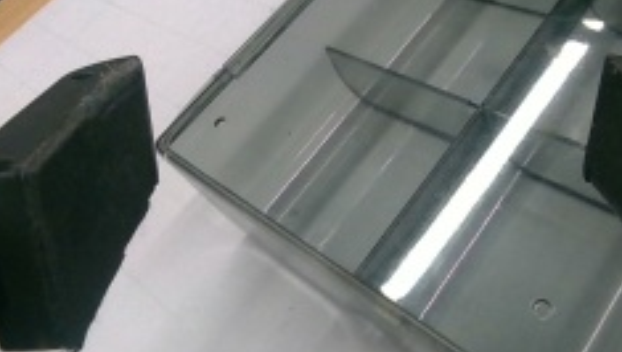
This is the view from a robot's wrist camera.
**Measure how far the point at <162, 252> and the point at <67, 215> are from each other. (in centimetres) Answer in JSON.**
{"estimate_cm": 12.7}

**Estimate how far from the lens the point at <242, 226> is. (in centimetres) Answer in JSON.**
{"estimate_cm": 17.8}

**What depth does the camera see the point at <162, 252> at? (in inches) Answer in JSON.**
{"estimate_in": 7.9}

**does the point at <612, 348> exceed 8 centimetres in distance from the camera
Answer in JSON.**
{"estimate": true}

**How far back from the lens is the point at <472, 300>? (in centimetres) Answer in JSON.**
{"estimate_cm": 15.2}

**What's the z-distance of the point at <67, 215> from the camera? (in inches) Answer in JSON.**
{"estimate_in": 3.1}

